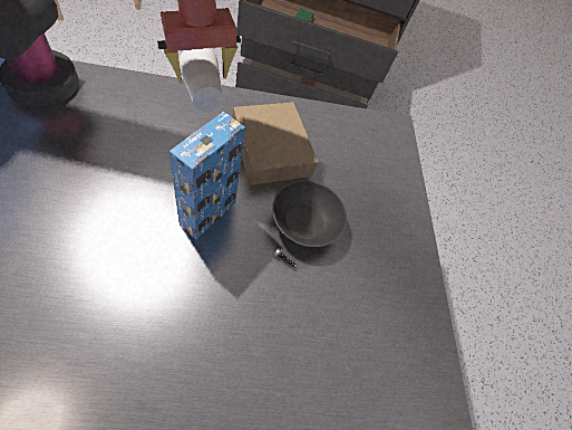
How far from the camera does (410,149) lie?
75.3 cm

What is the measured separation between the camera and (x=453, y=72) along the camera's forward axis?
81.41 inches

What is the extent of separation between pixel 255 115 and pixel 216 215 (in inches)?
8.33

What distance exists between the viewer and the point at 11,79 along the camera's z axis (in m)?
0.60

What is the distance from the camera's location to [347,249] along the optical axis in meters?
0.61

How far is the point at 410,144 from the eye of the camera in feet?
2.49

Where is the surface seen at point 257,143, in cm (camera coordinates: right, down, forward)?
(-5.2, -12.6, 62.5)

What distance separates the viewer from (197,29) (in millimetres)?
467

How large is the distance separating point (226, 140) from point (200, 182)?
62 millimetres

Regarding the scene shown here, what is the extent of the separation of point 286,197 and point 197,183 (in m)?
0.20

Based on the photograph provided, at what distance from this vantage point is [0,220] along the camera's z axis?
1.686 feet

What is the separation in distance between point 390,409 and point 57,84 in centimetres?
75.2

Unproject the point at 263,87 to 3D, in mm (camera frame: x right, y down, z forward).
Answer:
(-104, -582, 1620)

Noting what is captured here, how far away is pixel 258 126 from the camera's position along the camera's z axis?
644 millimetres

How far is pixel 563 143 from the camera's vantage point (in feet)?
6.32

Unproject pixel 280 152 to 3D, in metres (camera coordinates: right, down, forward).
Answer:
(-0.011, -0.110, 0.625)

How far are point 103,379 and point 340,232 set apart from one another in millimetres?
389
